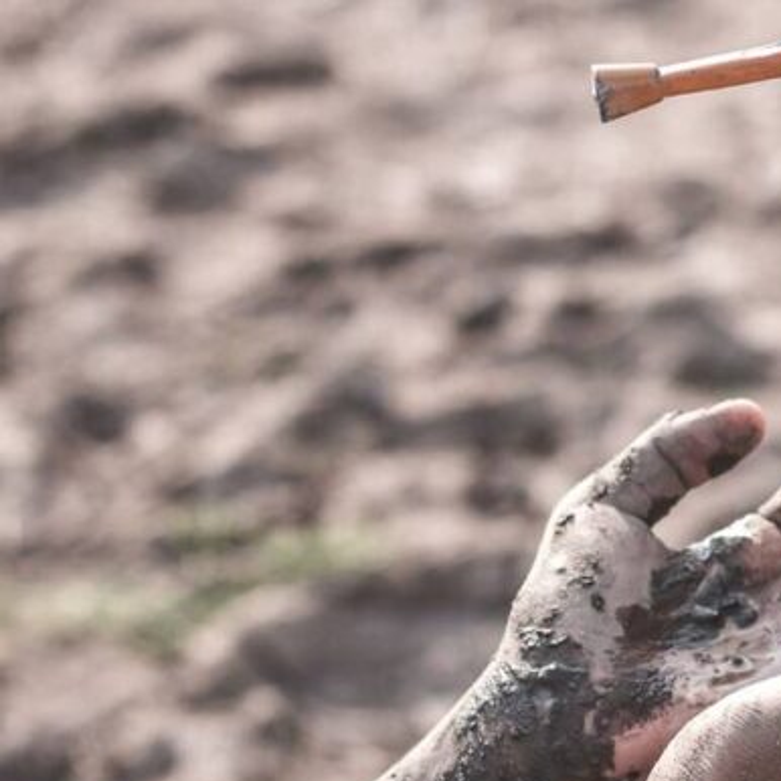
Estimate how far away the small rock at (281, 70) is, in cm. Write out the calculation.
Edge pixels: (216, 77), (333, 68)
True size ≈ 5.0 cm
Size in pixels = √((333 − 216)² + (77 − 68)²) = 117 px
Focal length ≈ 4330 px
Depth = focal length × true size / size in pixels = 4330 × 5.0 / 117 = 185.0 cm
